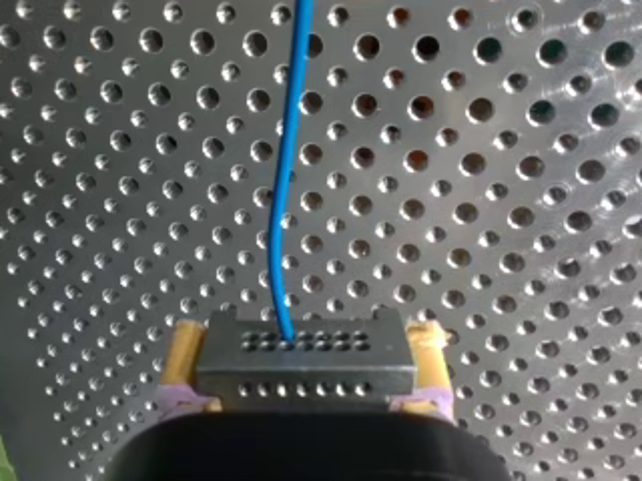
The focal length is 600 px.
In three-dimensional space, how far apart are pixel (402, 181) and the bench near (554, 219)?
It's about 2.3 inches.

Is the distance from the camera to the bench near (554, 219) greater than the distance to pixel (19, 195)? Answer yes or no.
no

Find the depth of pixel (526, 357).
The depth is 10.4 inches.

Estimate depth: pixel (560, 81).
Depth: 8.1 inches.

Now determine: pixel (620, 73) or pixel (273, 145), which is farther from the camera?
I'd go with pixel (273, 145).

